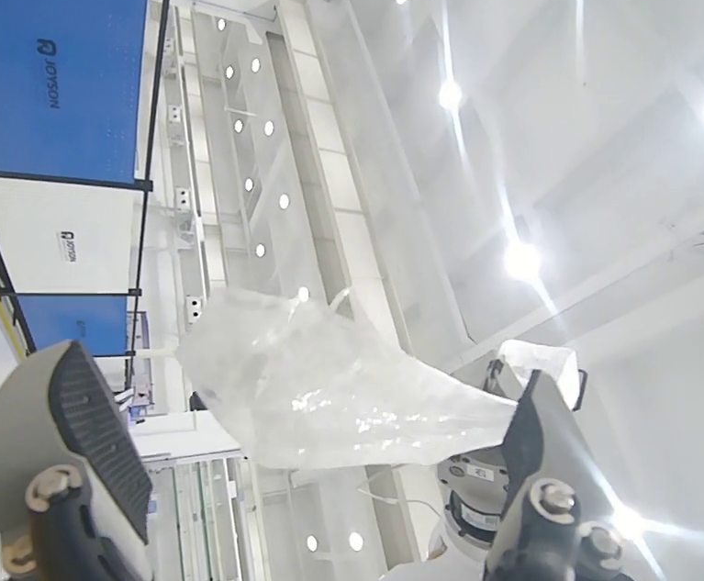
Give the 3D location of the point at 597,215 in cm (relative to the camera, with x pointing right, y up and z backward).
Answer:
(260.8, 79.3, -499.0)

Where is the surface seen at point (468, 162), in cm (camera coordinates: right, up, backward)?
(149.4, 163.1, -605.7)

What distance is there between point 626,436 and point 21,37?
228.80 inches

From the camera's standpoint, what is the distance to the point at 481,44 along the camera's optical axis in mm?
5973

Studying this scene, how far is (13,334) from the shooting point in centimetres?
356.9

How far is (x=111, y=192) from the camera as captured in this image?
2.795m

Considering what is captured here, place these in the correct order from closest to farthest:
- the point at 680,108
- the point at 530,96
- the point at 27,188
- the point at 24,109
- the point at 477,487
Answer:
the point at 477,487, the point at 24,109, the point at 27,188, the point at 680,108, the point at 530,96

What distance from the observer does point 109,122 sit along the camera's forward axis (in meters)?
2.405

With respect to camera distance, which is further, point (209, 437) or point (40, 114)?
point (209, 437)

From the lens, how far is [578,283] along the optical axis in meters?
5.086

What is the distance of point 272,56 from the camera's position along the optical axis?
8.361 meters

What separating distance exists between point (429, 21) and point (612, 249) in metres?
4.016

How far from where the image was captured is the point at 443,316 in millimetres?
6121

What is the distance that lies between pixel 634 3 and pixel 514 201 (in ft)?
7.191

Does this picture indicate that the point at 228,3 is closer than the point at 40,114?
No

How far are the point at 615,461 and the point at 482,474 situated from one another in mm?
5448

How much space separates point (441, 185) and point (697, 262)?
3072 millimetres

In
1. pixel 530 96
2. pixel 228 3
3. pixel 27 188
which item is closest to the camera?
pixel 27 188

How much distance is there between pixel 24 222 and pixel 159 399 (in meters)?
4.206

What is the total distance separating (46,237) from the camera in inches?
116.29

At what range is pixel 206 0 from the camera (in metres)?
7.694

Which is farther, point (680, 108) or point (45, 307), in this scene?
point (680, 108)

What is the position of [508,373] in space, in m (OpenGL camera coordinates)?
(0.090, -0.048, -0.257)
